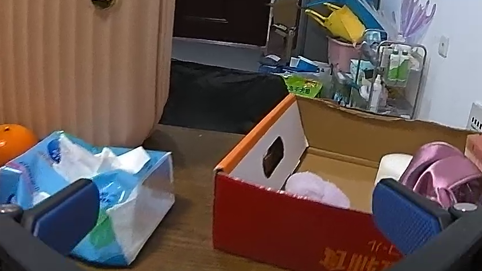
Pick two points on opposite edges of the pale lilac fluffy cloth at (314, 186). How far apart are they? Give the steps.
Actual size ≈ 4.8 cm
Edge pixels: (286, 179), (347, 195)
Size in pixels = sqrt((347 - 286)^2 + (195 - 179)^2) = 63 px
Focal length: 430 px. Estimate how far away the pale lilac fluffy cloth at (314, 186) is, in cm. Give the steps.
Depth = focal length * actual size / size in pixels = 430 * 4.8 / 63 = 32.8 cm
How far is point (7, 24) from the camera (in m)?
0.383
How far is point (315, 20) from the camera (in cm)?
285.7
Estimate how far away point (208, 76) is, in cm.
123.1
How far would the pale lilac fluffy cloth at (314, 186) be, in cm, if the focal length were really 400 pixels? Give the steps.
Depth = focal length * actual size / size in pixels = 400 * 4.8 / 63 = 30.5 cm
